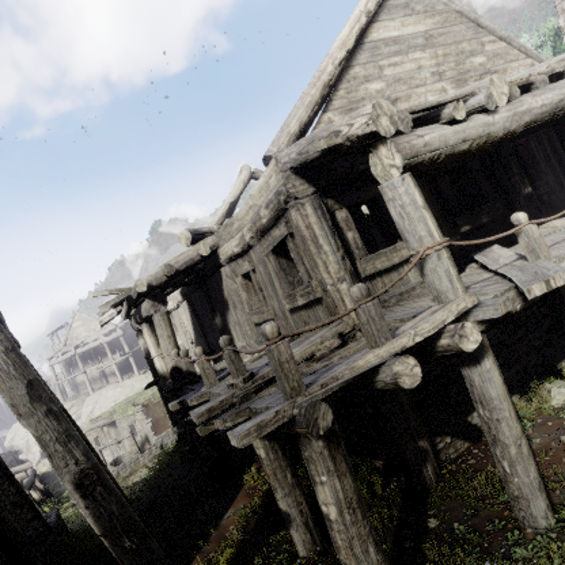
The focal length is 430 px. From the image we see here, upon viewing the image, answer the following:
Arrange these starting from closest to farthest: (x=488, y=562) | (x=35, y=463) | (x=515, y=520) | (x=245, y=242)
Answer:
(x=488, y=562), (x=515, y=520), (x=245, y=242), (x=35, y=463)

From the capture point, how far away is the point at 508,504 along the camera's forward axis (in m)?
5.62

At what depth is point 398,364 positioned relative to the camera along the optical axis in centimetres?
418

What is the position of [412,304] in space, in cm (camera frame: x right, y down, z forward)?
(206, 39, 694)

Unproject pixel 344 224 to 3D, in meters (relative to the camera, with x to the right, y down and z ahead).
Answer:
(1.06, -0.94, 7.67)

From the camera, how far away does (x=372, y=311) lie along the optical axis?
466 centimetres

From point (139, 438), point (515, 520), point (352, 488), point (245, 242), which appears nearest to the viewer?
point (352, 488)

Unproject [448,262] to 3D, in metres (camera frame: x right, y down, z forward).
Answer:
(1.99, -0.21, 5.29)

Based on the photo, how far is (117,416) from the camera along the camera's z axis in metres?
27.2

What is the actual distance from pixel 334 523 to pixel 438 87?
8.97m

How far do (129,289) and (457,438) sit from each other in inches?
329

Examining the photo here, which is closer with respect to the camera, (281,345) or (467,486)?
(281,345)

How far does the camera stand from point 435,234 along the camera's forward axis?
5.36 metres

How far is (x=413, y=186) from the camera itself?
5480 mm

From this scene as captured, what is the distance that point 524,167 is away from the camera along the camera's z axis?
10.00 meters

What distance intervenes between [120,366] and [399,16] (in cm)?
4471

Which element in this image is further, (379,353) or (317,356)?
(317,356)

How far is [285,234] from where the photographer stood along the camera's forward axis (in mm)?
7863

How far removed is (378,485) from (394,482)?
0.38 m

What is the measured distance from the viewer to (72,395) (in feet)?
168

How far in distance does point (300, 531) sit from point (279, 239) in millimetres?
4936

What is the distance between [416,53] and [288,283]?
5435 millimetres

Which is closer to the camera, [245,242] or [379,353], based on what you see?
[379,353]
